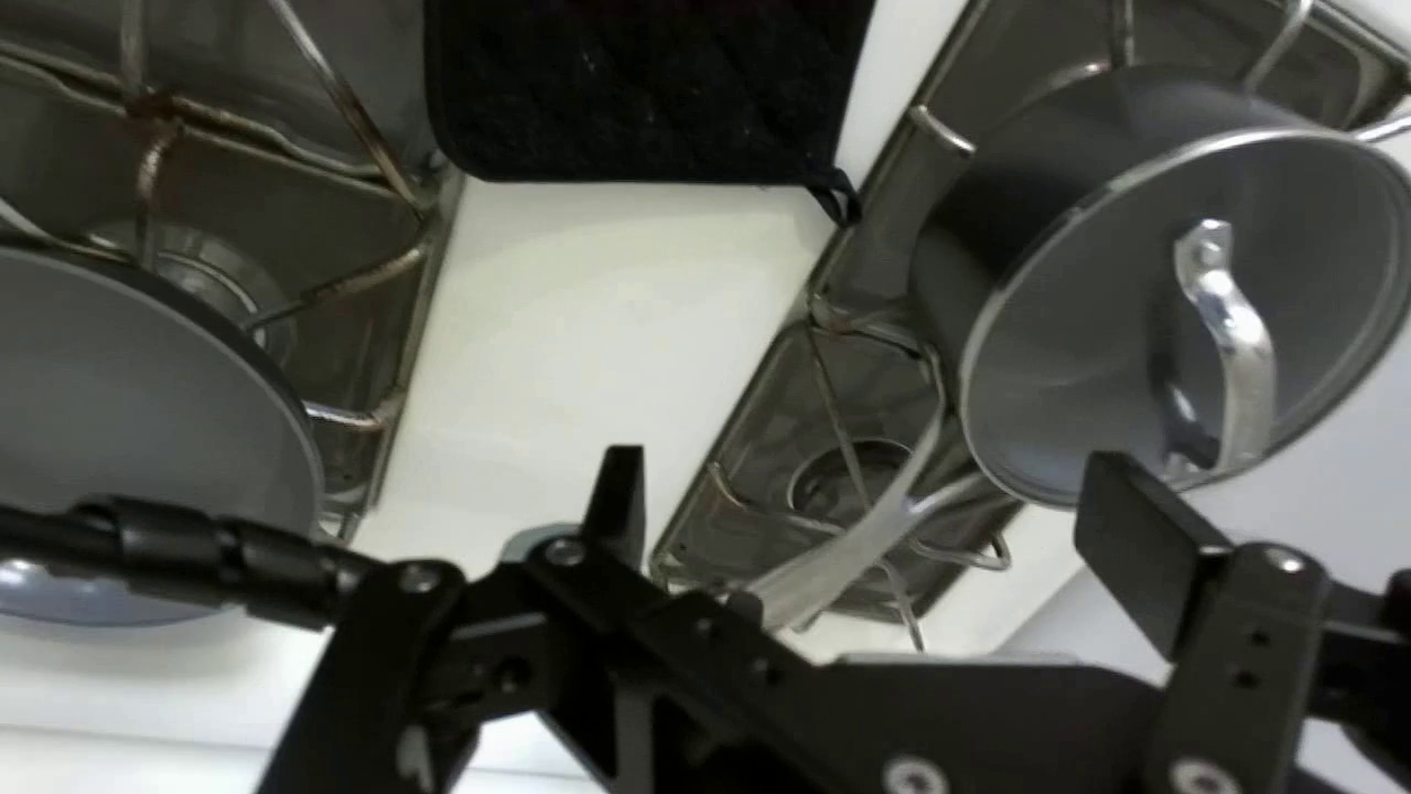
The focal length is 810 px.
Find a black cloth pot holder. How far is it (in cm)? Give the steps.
Location: (585, 89)
Edges: (430, 111), (844, 111)
Apparent span = 844 - 430 = 414 px
True span ~ 16.9 cm
Distance from the camera = focal length * true span / apparent span = 810 * 16.9 / 414 = 33.1 cm
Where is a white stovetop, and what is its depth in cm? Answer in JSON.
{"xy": [620, 288], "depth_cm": 39.5}
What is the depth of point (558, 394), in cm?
43.2
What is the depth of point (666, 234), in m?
0.380
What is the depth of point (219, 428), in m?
0.363
